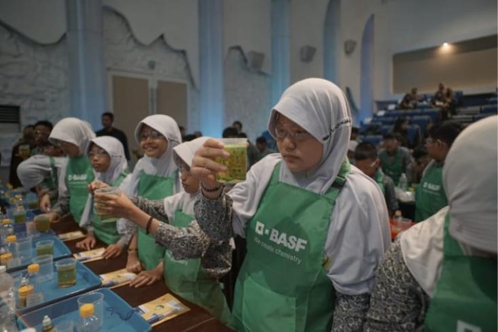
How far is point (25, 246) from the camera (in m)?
1.947
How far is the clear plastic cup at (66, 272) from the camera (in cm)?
162.0
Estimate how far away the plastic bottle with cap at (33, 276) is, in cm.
158.1
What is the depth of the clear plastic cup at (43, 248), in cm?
191.1
